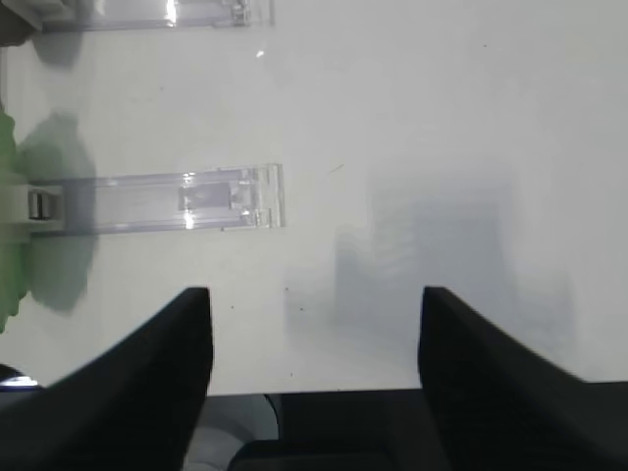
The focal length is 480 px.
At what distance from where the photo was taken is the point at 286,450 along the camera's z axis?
28.7 cm

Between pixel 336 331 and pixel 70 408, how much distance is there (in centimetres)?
22.6

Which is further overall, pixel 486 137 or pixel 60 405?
pixel 486 137

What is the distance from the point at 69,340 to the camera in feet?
0.923

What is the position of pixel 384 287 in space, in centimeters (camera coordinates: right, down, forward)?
(4.0, 4.0, 28.7)

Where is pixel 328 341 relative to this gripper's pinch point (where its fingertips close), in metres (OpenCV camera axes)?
(0.007, 0.047, 0.162)

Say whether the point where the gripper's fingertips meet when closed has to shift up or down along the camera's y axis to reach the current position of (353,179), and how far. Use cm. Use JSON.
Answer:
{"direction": "up", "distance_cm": 5.0}

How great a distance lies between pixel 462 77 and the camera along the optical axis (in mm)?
296

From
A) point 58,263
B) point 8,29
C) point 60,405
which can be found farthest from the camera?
point 58,263

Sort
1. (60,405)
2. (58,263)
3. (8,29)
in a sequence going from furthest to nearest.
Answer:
1. (58,263)
2. (8,29)
3. (60,405)

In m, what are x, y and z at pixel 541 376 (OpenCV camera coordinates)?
(0.036, 0.025, 0.078)

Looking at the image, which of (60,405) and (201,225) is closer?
(60,405)

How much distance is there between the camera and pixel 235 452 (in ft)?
0.946

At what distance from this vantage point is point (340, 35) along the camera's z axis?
0.297m

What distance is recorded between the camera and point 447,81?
0.295m

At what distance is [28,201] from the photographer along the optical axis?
9.85 inches

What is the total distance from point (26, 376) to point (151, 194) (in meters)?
0.126

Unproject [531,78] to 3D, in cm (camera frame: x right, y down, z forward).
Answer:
(13.2, -8.7, 29.6)

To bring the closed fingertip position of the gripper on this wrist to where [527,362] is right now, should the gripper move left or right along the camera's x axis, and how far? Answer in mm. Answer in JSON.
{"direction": "right", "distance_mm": 37}

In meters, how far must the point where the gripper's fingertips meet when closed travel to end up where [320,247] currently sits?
0.166

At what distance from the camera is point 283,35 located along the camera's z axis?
29.6cm

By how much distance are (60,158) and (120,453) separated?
0.868ft

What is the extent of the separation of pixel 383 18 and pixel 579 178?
0.507 ft

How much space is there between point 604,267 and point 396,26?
0.633ft

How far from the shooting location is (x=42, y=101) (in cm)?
29.2

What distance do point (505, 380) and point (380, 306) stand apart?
21.1 centimetres

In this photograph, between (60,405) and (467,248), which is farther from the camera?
(467,248)
